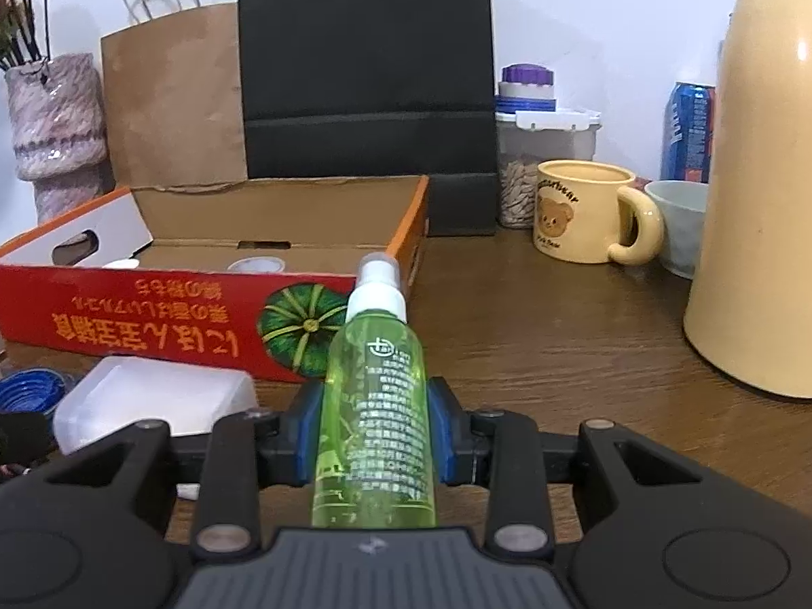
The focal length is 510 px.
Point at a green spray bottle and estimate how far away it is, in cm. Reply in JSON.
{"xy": [375, 465], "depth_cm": 10.7}
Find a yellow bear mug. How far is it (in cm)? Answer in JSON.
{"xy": [590, 205], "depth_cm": 40.6}
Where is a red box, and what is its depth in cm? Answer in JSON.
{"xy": [182, 309], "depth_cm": 27.8}
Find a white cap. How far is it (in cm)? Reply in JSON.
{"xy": [379, 272], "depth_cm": 18.3}
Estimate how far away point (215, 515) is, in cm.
6.1
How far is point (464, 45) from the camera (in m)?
0.443
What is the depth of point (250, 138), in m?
0.497
